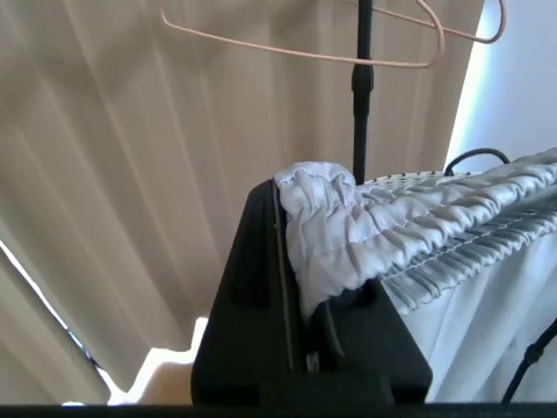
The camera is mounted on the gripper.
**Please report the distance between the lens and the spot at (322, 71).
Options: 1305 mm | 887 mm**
887 mm

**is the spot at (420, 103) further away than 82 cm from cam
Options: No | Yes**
Yes

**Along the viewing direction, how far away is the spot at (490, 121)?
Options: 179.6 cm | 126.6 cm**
126.6 cm

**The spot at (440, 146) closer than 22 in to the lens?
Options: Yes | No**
No

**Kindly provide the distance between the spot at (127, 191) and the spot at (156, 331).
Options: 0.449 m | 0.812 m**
0.449 m

